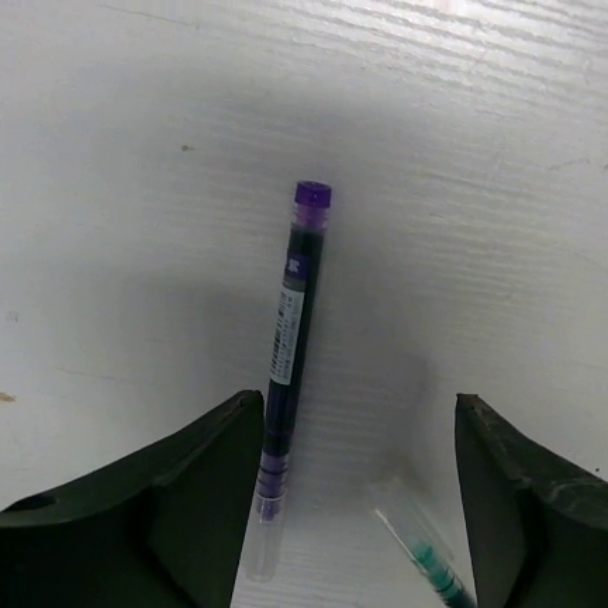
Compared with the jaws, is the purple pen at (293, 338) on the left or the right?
left
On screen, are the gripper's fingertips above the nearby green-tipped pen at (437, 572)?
yes
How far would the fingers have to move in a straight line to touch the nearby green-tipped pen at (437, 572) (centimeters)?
8.9
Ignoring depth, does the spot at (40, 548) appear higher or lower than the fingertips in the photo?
lower
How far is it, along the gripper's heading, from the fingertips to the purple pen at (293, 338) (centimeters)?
1.9
